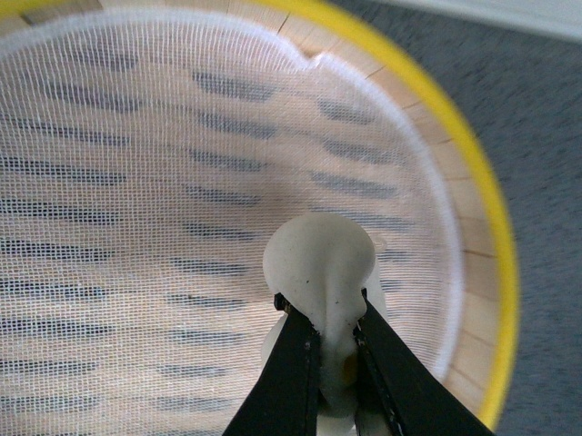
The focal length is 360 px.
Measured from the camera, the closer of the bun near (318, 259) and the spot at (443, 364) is the bun near (318, 259).
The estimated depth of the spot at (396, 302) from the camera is sixteen centimetres.
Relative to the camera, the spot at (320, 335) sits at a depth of eight centimetres.
